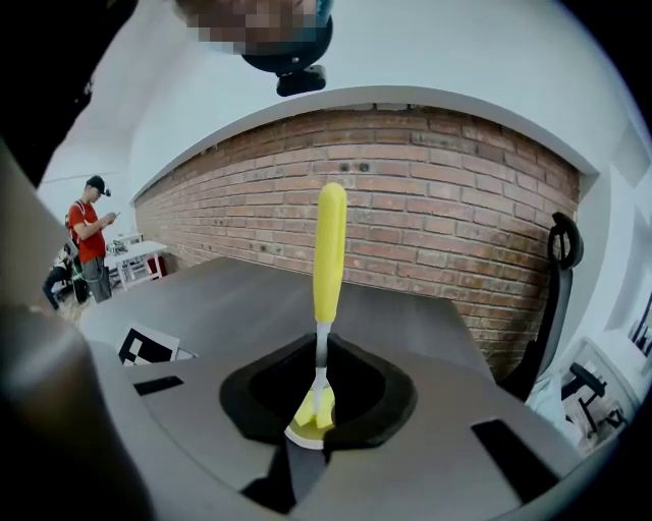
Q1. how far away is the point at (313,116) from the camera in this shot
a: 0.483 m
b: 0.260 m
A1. a: 0.483 m

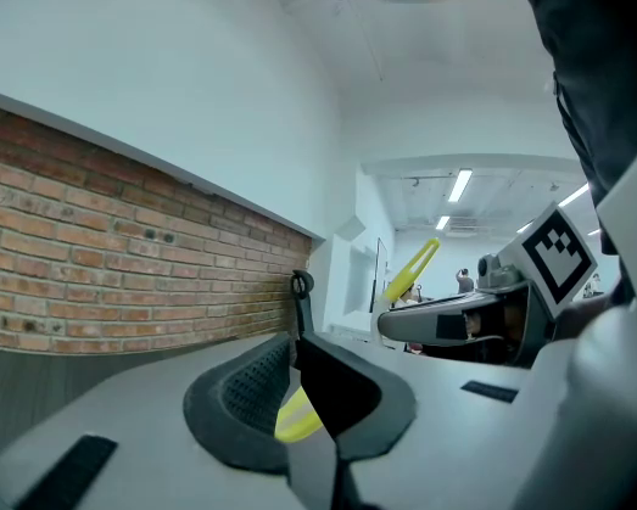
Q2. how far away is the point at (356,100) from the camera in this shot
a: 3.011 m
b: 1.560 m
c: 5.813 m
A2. b: 1.560 m

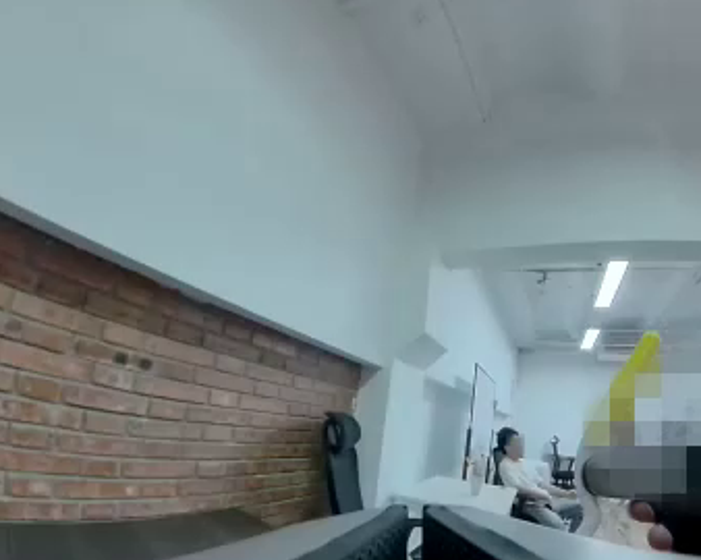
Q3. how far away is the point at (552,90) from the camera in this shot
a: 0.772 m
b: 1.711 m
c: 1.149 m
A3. b: 1.711 m

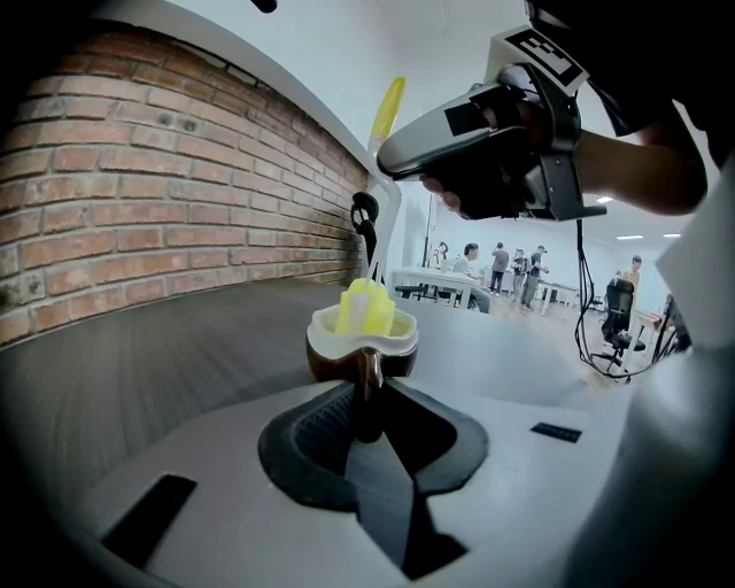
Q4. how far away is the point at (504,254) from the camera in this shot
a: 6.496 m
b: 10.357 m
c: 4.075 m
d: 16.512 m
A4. c: 4.075 m

